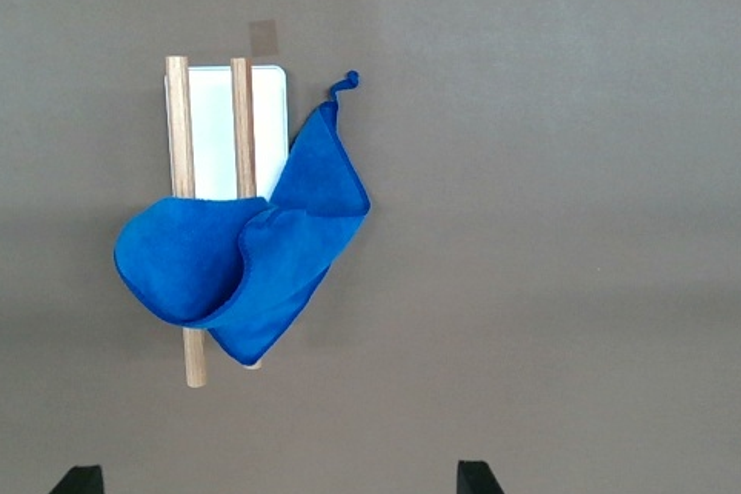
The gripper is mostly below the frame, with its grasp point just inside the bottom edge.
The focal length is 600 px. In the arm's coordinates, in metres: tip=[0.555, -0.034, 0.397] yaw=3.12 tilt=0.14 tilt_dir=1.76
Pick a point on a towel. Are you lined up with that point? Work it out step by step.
Towel: at (229, 268)
Spot straight below the gripper: (296, 242)
Error right in the picture ≈ -0.048 m
Error up in the picture ≈ -0.012 m
Picture right, in the arm's axes = (cos(yaw), sin(yaw)) = (cos(3.12), sin(3.12)) = (-1.000, 0.022)
Picture up, in the arm's axes = (-sin(yaw), cos(yaw)) = (-0.022, -1.000)
Move = error right × picture right + error up × picture up = -0.048 × (-1.000, 0.022) + (-0.012) × (-0.022, -1.000) = (0.048, 0.011) m
Target = tip + move = (0.555, -0.034) + (0.048, 0.011) = (0.603, -0.023) m
Length of the move = √(0.048² + 0.011²) = 0.049 m
Lined up (within 0.02 m)? 0.049 ≥ 0.02, so no
